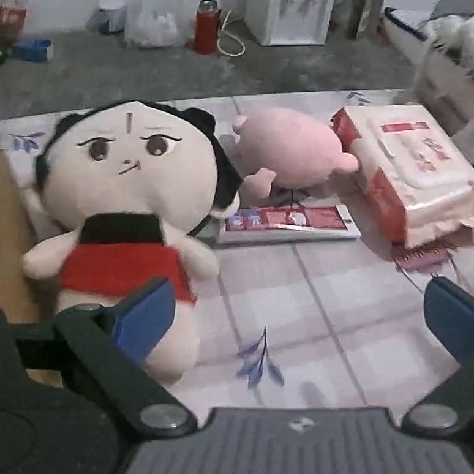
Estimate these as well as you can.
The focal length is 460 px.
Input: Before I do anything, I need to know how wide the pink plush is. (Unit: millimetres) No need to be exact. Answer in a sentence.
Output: It measures about 97 mm.
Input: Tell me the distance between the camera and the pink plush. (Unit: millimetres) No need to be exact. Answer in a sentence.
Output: I'd say 418 mm.
